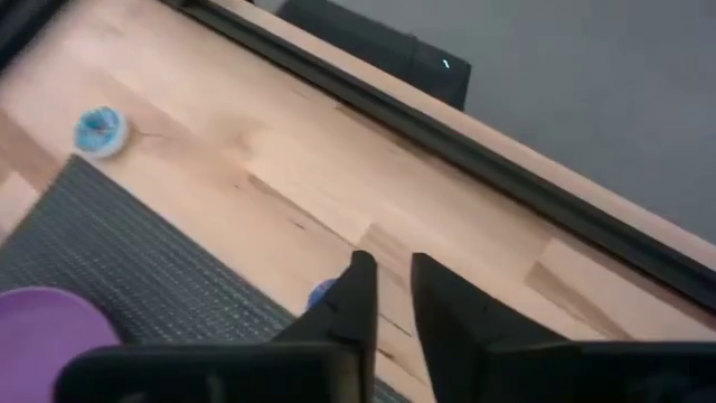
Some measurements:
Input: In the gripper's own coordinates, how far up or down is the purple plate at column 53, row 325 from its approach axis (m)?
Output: down 0.134
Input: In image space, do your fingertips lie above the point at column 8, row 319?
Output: yes
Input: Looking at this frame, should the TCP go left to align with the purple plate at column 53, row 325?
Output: yes
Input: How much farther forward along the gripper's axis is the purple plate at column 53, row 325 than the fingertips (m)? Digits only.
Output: 0.141
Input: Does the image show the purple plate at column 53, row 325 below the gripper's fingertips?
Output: yes
